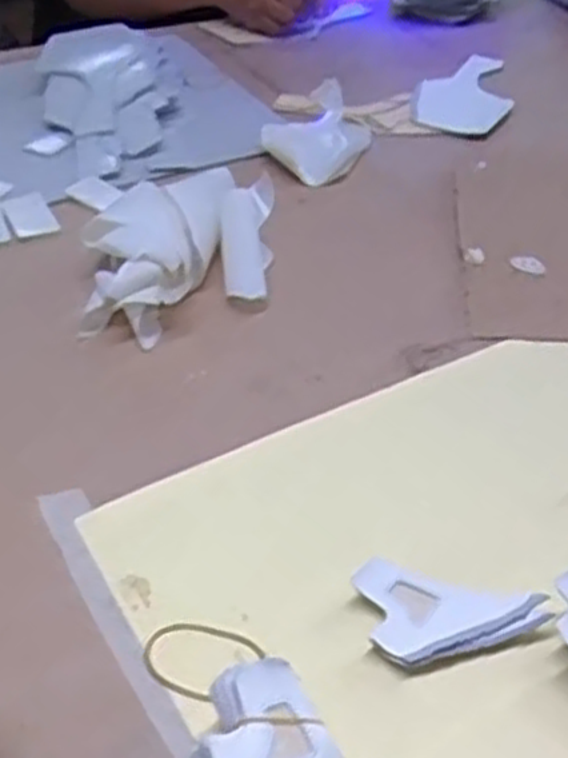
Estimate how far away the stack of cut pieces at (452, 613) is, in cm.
45.2
